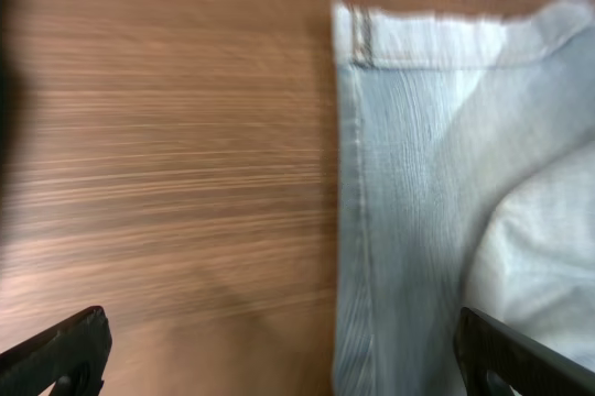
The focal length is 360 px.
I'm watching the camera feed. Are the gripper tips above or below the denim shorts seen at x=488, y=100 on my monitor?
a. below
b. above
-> a. below
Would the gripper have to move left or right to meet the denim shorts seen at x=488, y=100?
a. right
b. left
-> a. right
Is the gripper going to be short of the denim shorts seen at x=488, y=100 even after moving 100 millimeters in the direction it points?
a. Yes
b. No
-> a. Yes
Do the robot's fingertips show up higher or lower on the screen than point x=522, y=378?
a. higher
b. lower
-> a. higher
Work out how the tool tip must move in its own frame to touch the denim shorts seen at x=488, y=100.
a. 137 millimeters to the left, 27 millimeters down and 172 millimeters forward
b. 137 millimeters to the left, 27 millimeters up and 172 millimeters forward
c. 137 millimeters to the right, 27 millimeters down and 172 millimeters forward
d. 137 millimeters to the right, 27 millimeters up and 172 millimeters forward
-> d. 137 millimeters to the right, 27 millimeters up and 172 millimeters forward
